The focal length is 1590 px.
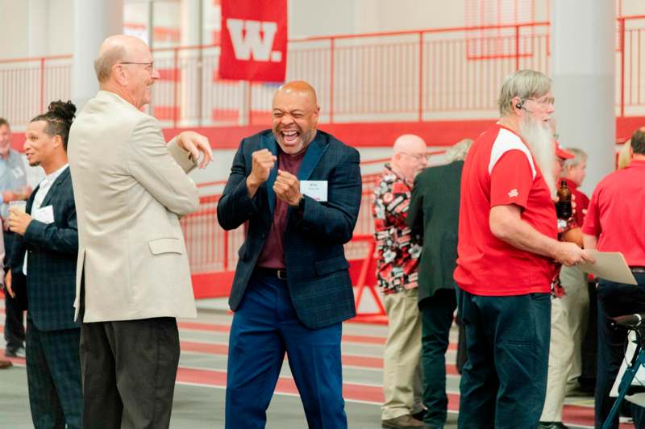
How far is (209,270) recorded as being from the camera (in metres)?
25.0

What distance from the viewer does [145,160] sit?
623 cm

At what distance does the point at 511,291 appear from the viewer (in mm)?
7123

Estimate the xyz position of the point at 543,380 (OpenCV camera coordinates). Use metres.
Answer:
(1.01, 0.76, 7.25)

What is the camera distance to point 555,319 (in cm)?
1097

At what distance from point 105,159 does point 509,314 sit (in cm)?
202

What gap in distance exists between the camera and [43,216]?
8.08 meters

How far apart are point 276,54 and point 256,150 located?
8.96 m

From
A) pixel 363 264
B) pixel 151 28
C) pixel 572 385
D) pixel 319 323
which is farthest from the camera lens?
pixel 151 28

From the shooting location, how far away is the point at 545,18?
24065 mm

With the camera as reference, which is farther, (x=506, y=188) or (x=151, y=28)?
(x=151, y=28)

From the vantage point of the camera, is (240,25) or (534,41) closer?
(240,25)

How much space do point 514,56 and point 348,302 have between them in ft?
55.3

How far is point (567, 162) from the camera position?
1159 centimetres

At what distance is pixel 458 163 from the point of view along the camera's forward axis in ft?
33.7

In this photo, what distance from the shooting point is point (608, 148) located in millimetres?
15597

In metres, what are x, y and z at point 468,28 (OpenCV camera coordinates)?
(2.16, -2.76, 23.57)

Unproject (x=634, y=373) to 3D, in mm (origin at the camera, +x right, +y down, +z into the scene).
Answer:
(1693, 865, 8625)

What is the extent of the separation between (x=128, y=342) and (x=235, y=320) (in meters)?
0.96

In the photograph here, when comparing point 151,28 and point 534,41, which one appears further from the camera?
point 151,28

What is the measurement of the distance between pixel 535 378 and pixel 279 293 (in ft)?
4.05

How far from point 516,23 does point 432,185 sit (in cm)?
1436

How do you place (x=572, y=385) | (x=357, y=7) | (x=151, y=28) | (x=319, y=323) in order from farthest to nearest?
(x=151, y=28) > (x=357, y=7) > (x=572, y=385) > (x=319, y=323)
